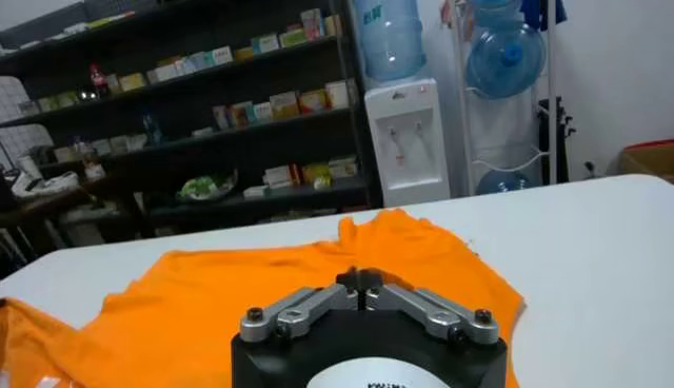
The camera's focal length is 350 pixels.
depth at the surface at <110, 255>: 69.4 cm
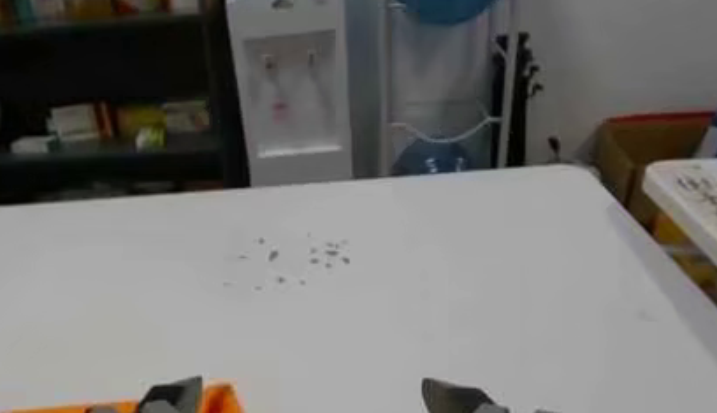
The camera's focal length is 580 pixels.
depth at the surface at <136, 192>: 197.1 cm
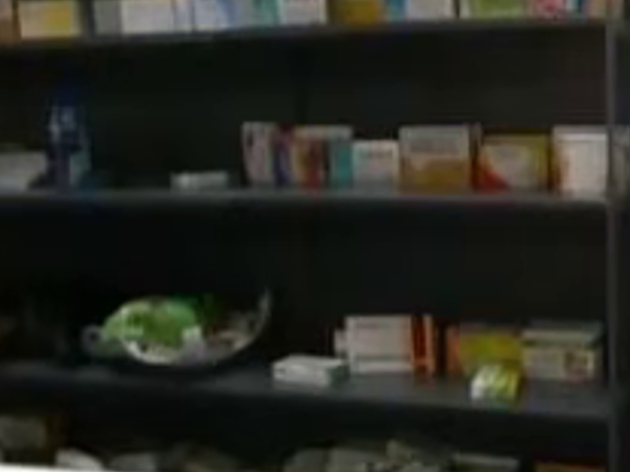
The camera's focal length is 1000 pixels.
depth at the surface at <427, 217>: 207.9 cm
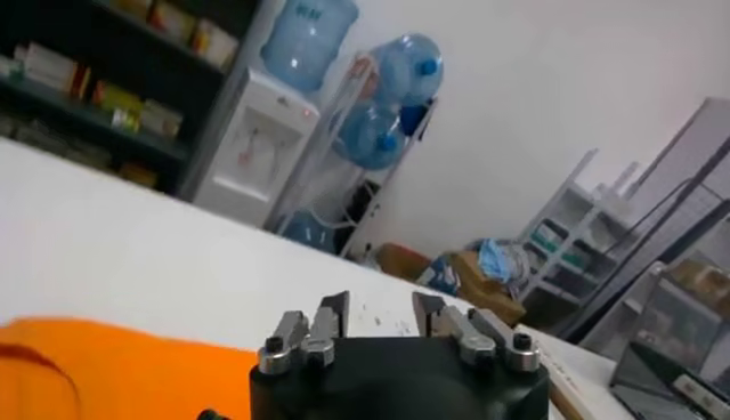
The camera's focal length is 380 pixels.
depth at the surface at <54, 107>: 126.8 cm
